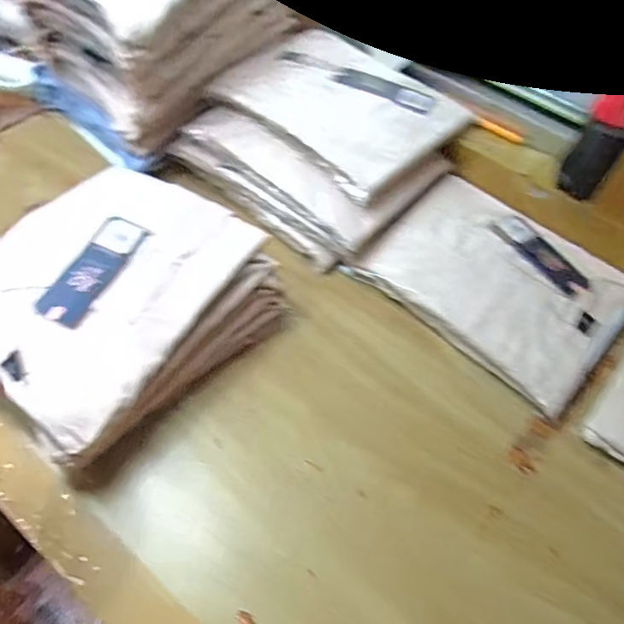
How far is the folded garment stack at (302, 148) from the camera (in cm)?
62.1
